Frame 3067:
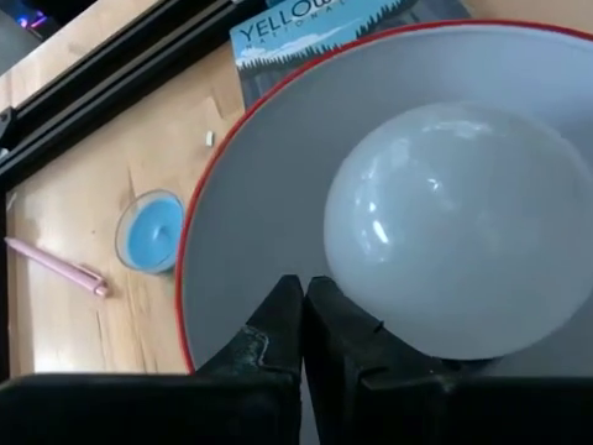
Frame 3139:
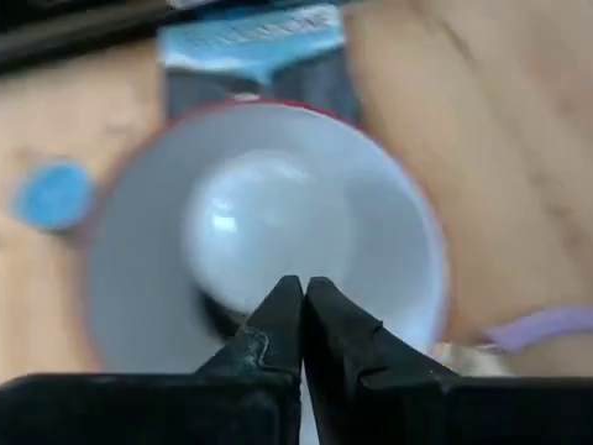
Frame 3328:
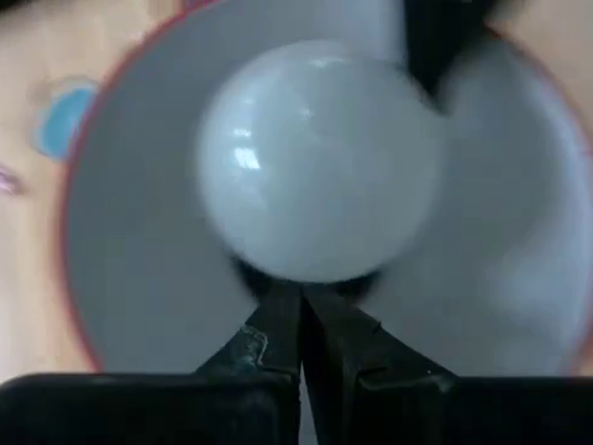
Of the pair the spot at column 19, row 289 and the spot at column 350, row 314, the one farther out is the spot at column 19, row 289.
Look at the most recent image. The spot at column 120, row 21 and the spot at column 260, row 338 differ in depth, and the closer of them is the spot at column 260, row 338.
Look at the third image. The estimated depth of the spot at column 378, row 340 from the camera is 6.9 centimeters.
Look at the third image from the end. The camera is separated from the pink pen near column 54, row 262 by 30.2 centimeters.
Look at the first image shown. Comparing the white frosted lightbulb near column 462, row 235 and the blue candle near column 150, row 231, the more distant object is the blue candle.
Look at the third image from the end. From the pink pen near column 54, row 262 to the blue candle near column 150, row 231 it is 12.4 centimeters.
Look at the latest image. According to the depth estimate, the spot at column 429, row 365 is 6.2 centimeters from the camera.
